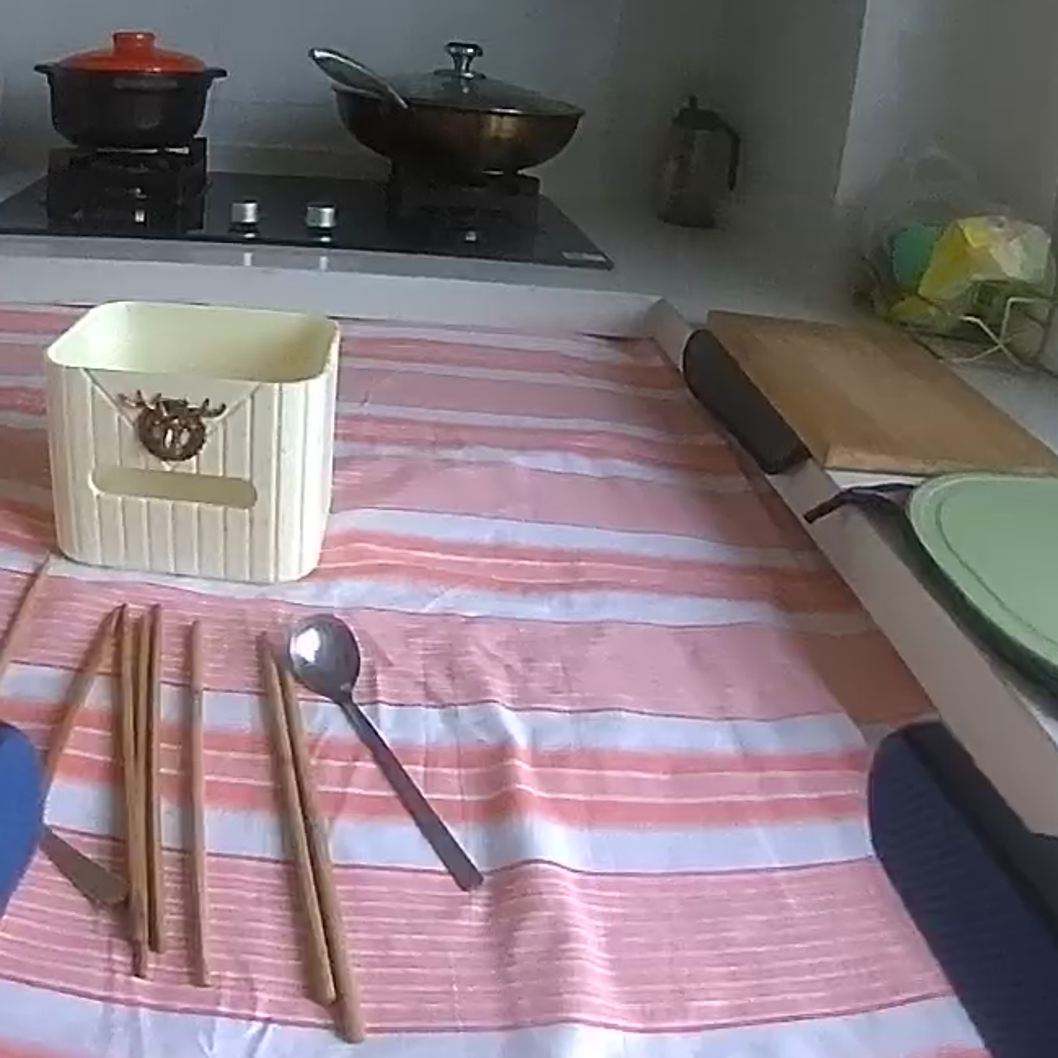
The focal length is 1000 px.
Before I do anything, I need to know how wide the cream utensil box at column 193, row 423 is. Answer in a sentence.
The width across the cream utensil box at column 193, row 423 works out to 15.9 cm.
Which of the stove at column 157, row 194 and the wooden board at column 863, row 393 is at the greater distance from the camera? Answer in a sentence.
Out of the stove at column 157, row 194 and the wooden board at column 863, row 393, the one further from the camera is the stove.
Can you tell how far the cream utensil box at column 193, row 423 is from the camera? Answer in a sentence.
From the viewpoint of this photo, the cream utensil box at column 193, row 423 is 51.6 cm away.
